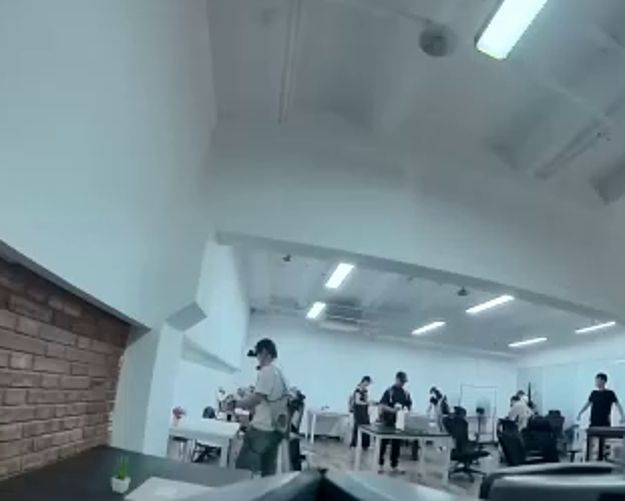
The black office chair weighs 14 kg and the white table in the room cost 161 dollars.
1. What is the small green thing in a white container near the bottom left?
A small potted plant
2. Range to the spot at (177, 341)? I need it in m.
1.80
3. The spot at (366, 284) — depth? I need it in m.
4.79
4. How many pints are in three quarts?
Six pints
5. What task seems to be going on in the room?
Several people seem to be standing and working at tables, though the exact task isn't clear.
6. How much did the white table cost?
The white table cost 161 dollars.
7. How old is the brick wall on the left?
Can't tell from the photo
